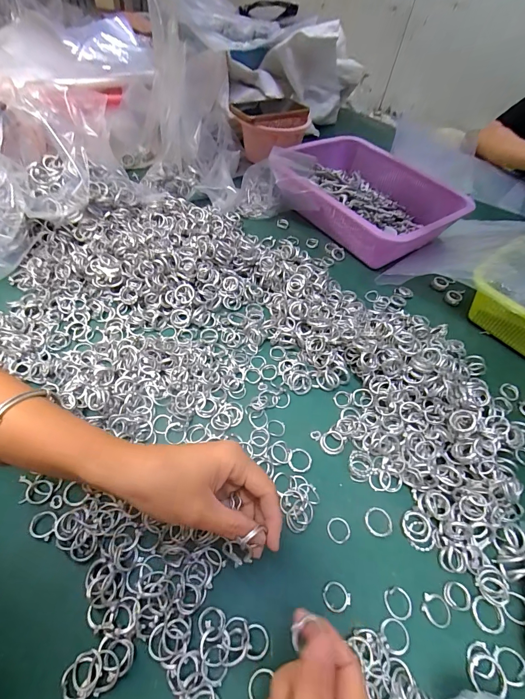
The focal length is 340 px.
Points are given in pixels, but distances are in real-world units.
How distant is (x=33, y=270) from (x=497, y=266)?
0.595 meters

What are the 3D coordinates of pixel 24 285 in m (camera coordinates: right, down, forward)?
(-0.314, -0.084, 0.443)

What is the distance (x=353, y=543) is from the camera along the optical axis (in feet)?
0.958

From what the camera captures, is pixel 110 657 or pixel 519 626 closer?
pixel 110 657

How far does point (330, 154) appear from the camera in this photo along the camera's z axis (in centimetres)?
63.5

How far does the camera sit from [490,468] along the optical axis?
31.9cm

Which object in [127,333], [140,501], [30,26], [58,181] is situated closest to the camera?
[140,501]

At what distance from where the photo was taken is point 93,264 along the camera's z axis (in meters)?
0.449

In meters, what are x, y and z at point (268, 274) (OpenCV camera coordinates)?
(0.009, -0.107, 0.476)

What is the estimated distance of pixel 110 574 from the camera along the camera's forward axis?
25.3 centimetres

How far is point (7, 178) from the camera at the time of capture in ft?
1.371

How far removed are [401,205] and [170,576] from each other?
25.01 inches

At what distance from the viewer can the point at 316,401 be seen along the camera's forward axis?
1.248ft

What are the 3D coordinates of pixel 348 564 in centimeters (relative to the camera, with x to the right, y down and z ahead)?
(7.2, 18.0, 28.1)

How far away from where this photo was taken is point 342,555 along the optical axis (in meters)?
0.285

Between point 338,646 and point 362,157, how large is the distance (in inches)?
27.45

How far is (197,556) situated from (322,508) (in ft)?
0.379

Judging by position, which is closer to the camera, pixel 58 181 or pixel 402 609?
pixel 402 609

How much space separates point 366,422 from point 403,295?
22.8cm

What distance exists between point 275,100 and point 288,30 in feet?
0.450

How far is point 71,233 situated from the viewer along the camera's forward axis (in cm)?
48.5

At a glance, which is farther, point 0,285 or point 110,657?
point 0,285

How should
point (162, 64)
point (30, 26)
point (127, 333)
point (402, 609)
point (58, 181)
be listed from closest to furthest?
point (402, 609) < point (127, 333) < point (58, 181) < point (162, 64) < point (30, 26)
